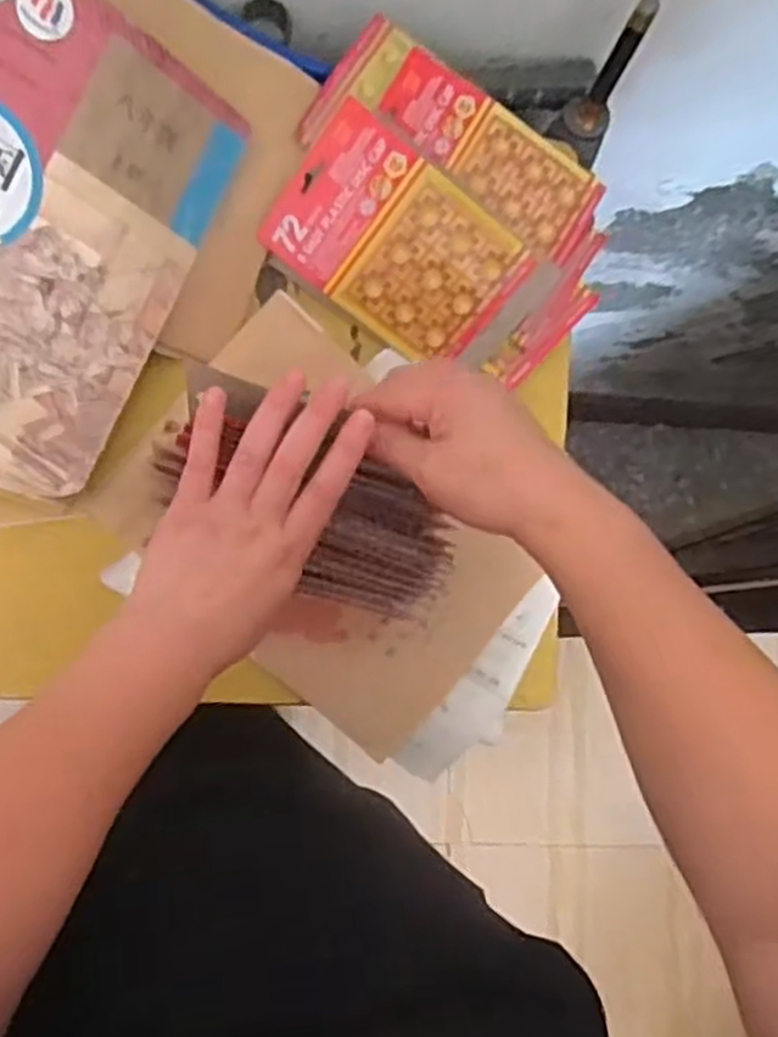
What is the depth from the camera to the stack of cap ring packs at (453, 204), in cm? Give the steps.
Edges: (303, 118), (581, 320)
Physical size parallel to the image plane ≈ 21.9 cm
Apparent size = sqrt((581 - 303)^2 + (320 - 118)^2) = 344 px
Focal length ≈ 850 px
Distance from the camera = focal length * physical size / apparent size = 850 * 21.9 / 344 = 54.1 cm
